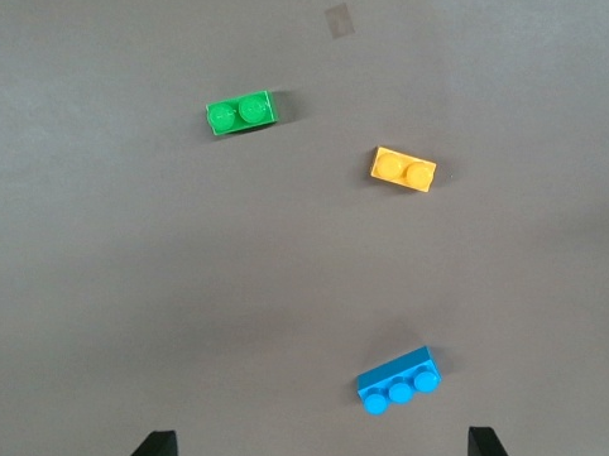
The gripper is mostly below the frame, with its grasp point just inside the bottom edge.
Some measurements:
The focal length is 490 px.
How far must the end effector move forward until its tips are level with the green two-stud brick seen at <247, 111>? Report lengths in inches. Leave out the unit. 12.7
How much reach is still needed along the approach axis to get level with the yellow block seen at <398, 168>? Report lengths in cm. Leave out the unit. 34.3
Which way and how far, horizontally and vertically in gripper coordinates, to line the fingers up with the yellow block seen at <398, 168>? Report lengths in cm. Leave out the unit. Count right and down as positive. 5.2, -11.8
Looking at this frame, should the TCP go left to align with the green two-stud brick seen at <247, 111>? yes
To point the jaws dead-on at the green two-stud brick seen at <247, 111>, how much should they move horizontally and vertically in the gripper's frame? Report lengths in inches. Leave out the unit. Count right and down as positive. -3.8, -6.7
